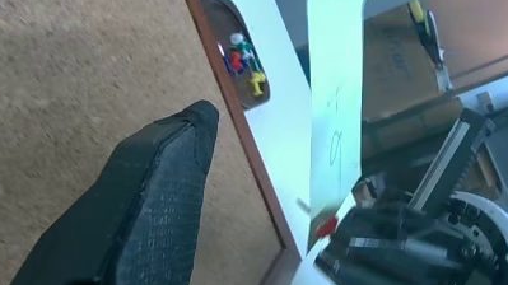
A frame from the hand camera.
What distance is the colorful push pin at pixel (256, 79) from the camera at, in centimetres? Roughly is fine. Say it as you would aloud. Thirty-nine centimetres.
